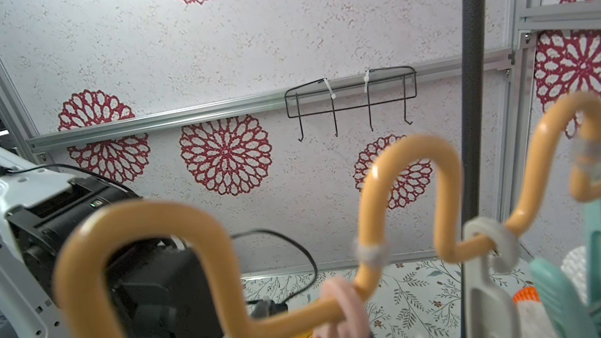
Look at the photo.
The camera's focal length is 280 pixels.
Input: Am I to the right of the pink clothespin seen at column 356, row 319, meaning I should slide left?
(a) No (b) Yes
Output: a
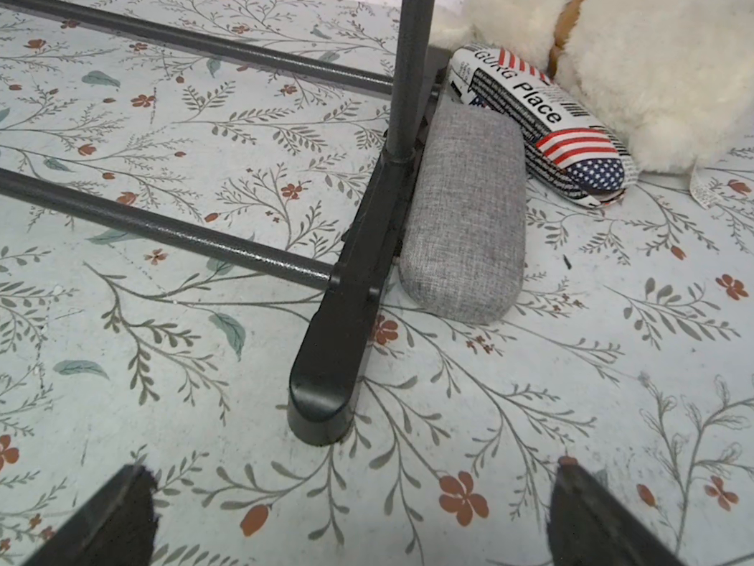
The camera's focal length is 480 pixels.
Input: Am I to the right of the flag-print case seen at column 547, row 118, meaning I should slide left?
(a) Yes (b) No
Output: b
